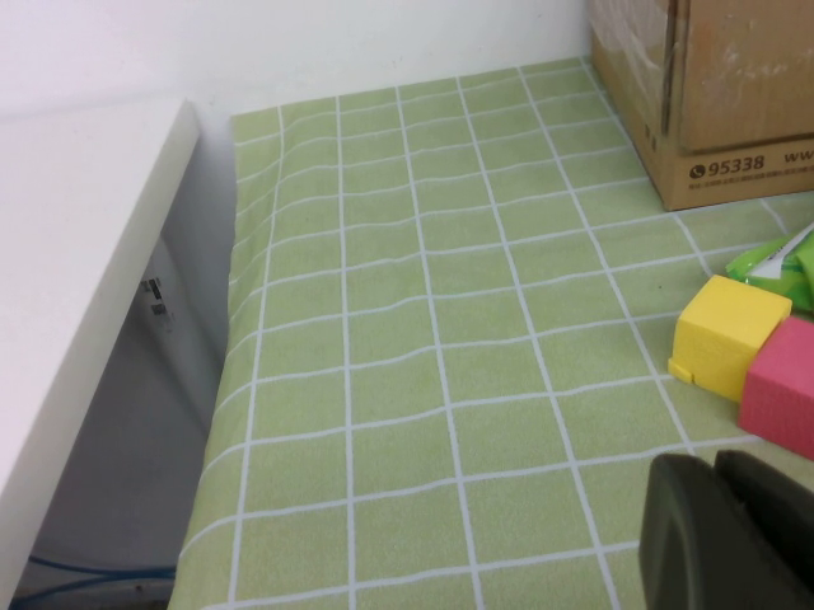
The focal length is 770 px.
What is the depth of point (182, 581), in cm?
32.9
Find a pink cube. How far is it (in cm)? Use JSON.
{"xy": [779, 390], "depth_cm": 30.9}
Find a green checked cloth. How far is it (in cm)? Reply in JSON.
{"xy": [464, 273], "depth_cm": 44.8}
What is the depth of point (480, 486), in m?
0.34
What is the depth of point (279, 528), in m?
0.34
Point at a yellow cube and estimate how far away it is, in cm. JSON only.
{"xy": [730, 318], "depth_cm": 33.7}
